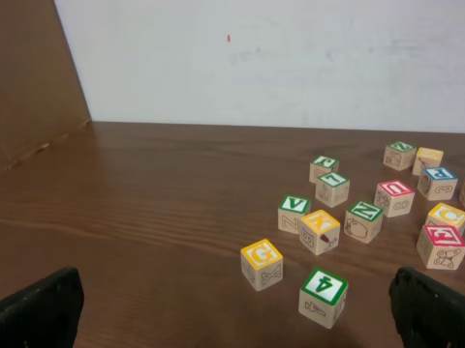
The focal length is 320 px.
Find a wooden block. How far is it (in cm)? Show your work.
Position in the image: (325, 286)
Endpoints: (311, 318), (335, 275)
Apparent size = sqrt((335 - 311)^2 + (318 - 275)^2) = 49 px
Actual size ≈ 4.1 cm
Depth = focal length * actual size / apparent size = 320 * 4.1 / 49 = 26.8 cm
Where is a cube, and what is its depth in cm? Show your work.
Position in the image: (441, 246)
Endpoints: (441, 225), (441, 269)
Apparent size = 269 - 225 = 44 px
Actual size ≈ 4.1 cm
Depth = focal length * actual size / apparent size = 320 * 4.1 / 44 = 29.8 cm
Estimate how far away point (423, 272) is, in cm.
29.7
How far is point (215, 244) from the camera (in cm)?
35.1
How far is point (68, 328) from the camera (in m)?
0.088
